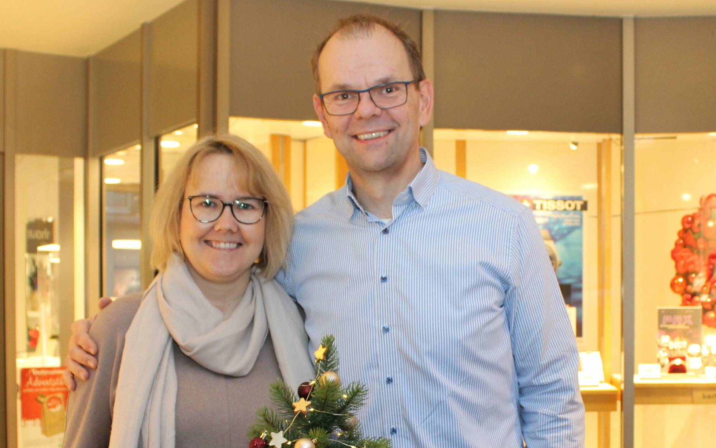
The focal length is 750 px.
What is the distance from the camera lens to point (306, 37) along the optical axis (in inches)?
178

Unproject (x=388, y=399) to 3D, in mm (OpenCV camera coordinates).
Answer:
(82, 476, 2049)

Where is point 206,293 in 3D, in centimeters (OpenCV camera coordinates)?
(-46, 21, 227)

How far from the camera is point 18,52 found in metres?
5.60

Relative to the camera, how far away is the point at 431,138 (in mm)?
4813

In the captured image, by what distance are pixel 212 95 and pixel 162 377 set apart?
263cm

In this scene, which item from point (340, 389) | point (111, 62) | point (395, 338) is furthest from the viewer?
point (111, 62)

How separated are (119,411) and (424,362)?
2.73 feet

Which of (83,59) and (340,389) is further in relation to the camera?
(83,59)

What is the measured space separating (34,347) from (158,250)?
3.84 m

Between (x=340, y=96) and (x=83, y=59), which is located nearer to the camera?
(x=340, y=96)

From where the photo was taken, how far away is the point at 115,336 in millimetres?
2154

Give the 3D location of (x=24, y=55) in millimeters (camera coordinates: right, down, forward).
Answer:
(-2505, -1268, 5621)

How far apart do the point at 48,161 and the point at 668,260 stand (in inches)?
179

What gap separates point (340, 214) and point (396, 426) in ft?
2.19

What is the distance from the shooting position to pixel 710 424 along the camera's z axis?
497cm

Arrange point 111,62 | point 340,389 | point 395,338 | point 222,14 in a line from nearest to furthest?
point 340,389 → point 395,338 → point 222,14 → point 111,62

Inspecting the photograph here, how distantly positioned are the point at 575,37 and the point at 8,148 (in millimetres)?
4104

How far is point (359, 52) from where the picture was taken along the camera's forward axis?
215cm

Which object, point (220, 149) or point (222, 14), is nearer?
point (220, 149)

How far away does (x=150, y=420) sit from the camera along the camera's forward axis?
78.9 inches

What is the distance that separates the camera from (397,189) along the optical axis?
2198 mm

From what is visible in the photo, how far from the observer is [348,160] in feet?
7.26
